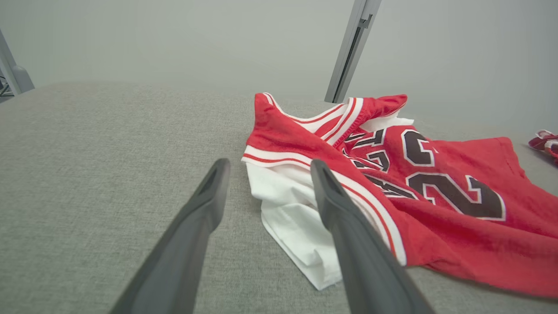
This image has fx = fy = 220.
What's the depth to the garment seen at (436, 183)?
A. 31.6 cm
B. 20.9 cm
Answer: B
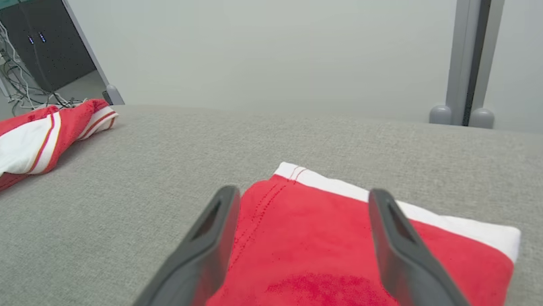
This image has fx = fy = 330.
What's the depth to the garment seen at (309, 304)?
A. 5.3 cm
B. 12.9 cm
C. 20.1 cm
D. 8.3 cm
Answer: B
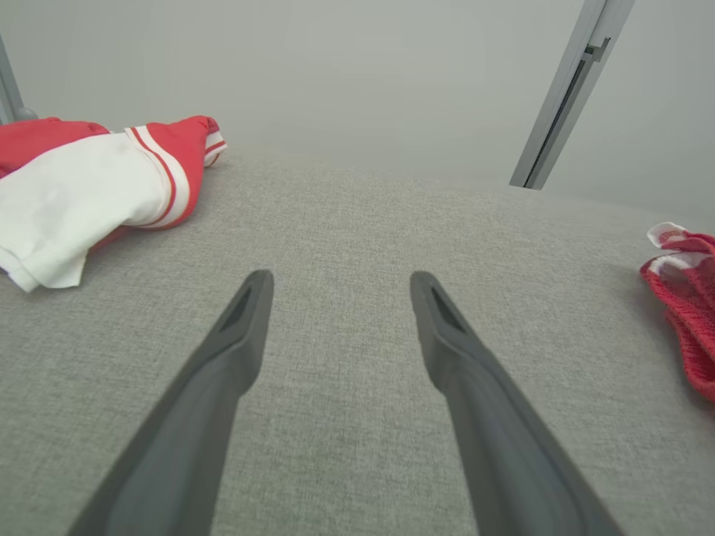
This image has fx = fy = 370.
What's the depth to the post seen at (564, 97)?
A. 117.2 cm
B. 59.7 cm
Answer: B
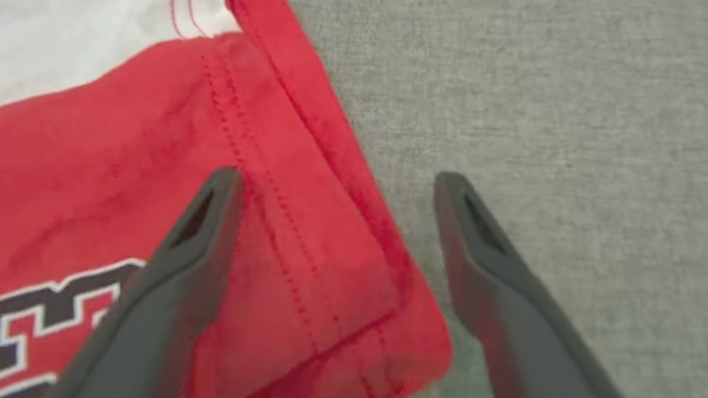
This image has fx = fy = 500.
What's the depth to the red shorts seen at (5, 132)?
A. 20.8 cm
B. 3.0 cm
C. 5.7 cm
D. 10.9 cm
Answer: D
